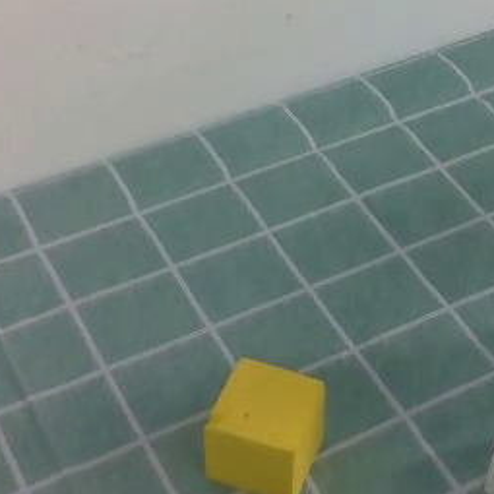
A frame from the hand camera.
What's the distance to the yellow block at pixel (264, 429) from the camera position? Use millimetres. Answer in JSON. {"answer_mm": 432}
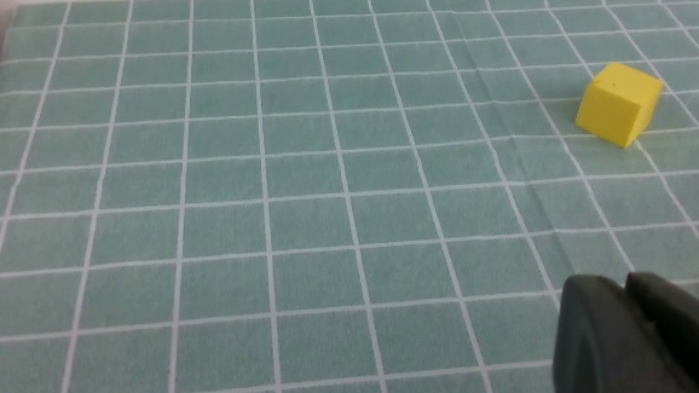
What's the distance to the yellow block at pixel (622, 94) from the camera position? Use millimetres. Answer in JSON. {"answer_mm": 460}
